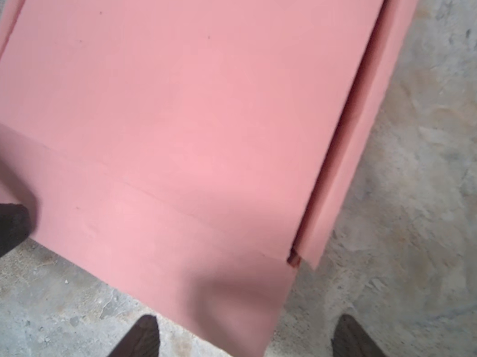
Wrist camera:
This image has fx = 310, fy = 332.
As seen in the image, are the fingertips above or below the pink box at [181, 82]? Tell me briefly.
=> In the image, the fingertips are below the pink box at [181, 82].
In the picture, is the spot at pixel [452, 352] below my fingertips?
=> Yes.
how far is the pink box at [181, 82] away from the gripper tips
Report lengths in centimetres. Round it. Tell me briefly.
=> The gap is 8 cm.
